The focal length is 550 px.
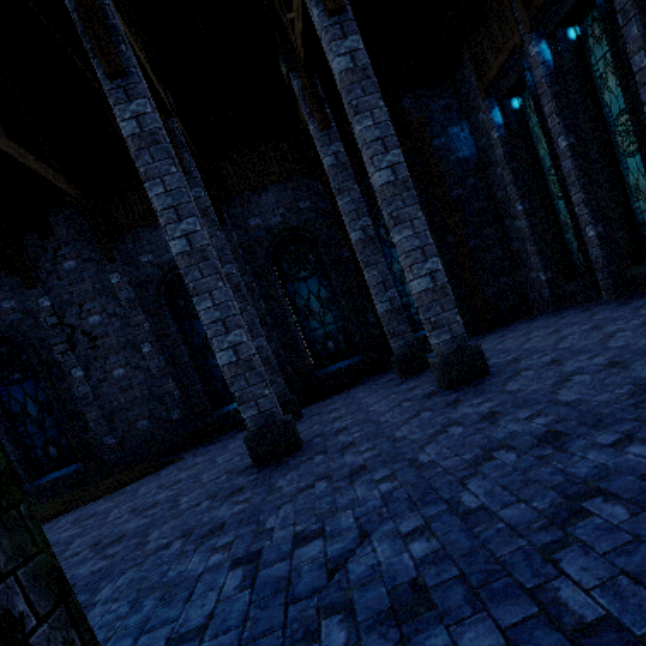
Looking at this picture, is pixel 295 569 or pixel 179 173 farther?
pixel 179 173

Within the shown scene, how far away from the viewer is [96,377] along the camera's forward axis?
1570 centimetres

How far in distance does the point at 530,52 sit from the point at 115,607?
12377 mm

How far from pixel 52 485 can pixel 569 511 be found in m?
15.3

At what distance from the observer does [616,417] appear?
12.6 feet

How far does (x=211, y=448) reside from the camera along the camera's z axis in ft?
43.9

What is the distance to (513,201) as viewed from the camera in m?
14.8

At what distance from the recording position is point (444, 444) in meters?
5.08

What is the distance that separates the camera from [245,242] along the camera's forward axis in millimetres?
15967

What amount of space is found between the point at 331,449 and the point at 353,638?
15.7 ft

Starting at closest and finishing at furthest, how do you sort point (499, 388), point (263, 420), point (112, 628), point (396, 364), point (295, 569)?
point (295, 569)
point (112, 628)
point (499, 388)
point (263, 420)
point (396, 364)

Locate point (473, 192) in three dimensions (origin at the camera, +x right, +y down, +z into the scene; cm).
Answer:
(450, -374, 1616)

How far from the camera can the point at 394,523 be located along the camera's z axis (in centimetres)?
356

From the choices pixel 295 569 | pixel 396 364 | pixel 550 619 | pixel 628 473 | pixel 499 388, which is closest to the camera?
pixel 550 619

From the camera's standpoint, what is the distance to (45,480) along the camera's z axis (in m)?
15.2

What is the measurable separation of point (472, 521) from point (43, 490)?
50.1 feet

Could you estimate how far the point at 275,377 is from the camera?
12.0 metres

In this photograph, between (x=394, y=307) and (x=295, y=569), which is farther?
(x=394, y=307)

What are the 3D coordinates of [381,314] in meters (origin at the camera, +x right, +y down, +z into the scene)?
(1.36, -0.14, 12.25)

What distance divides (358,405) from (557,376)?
5.04 meters

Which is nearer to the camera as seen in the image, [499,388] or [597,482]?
[597,482]

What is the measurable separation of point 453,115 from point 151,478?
41.2ft

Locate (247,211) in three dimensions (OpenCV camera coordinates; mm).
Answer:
(-1885, -2906, 16016)
